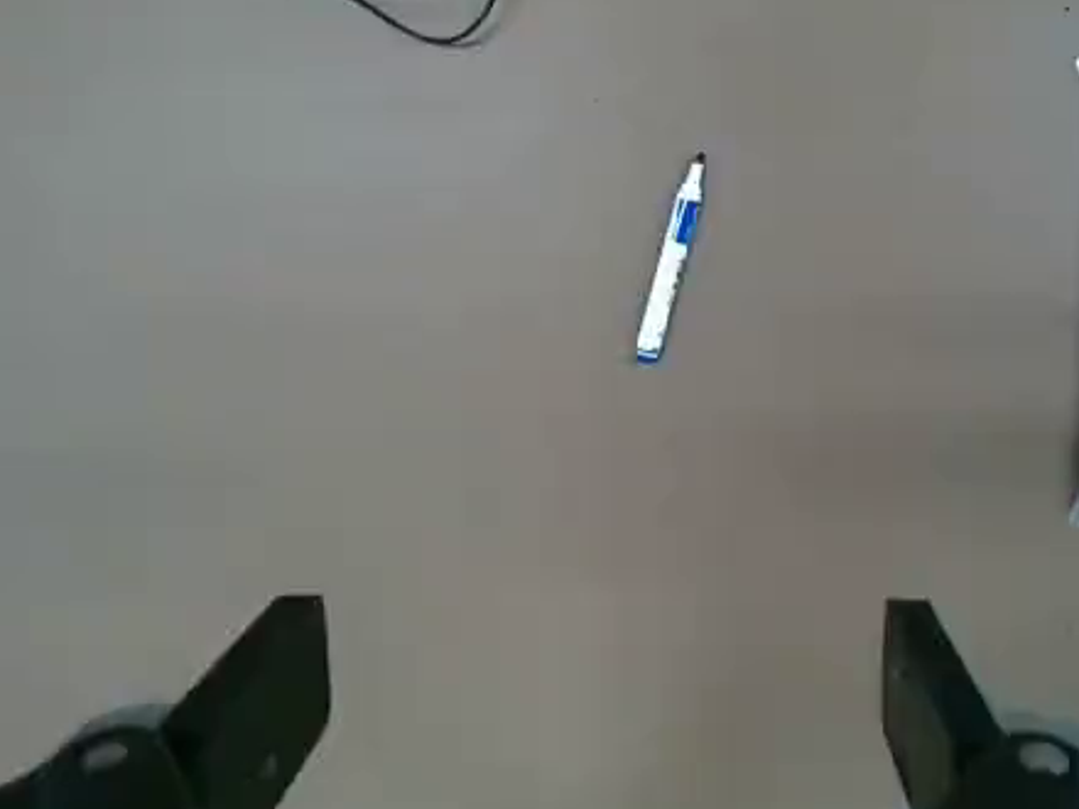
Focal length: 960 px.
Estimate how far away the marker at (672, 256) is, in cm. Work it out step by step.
Actual size ≈ 13.7 cm
Edge pixels: (644, 364), (700, 156)
Size in pixels = √((700 − 644)² + (364 − 156)²) = 215 px
Distance = focal length × actual size ÷ size in pixels = 960 × 13.7 ÷ 215 = 61.2 cm
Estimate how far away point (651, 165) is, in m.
0.607
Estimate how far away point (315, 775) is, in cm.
65.4
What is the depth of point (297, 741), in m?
0.130
